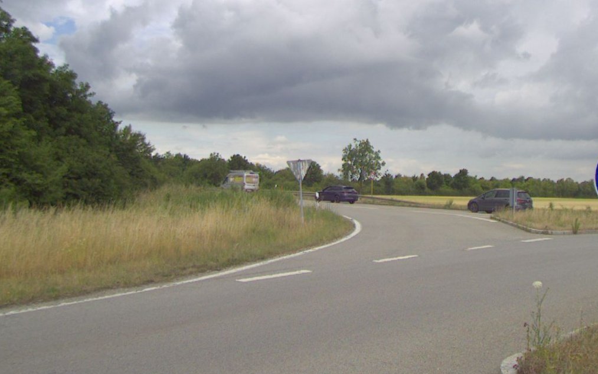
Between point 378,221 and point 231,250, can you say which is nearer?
point 231,250

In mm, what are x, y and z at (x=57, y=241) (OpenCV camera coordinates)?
(-5015, 1093, 12256)

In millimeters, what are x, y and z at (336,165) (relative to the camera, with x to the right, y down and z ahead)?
(4101, -2305, 63606)

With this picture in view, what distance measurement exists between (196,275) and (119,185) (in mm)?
21530

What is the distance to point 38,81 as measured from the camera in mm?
25532

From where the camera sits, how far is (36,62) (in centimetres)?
2516

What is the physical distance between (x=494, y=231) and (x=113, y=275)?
11479mm

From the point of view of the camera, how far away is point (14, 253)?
1064 cm

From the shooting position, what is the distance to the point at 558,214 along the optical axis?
20.0 metres

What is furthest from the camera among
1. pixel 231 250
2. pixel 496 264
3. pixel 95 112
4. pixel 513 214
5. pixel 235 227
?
pixel 95 112

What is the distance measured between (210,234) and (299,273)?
6867mm

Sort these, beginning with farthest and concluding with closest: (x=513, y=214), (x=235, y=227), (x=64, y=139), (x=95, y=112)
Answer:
1. (x=95, y=112)
2. (x=64, y=139)
3. (x=513, y=214)
4. (x=235, y=227)

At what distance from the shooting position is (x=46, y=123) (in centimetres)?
2730

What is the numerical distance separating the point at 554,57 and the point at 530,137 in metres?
0.63

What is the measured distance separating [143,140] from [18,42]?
1763 centimetres

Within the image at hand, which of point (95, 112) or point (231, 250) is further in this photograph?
point (95, 112)

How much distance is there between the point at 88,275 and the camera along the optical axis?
9681 millimetres

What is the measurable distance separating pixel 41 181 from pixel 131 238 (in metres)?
11.9

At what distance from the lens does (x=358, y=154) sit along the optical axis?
61.9 metres

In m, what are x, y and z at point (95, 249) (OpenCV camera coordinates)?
(-4.25, 1.25, 12.30)

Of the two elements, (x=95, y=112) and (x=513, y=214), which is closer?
(x=513, y=214)

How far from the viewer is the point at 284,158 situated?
1918 centimetres

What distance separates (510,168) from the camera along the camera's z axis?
4.68 m
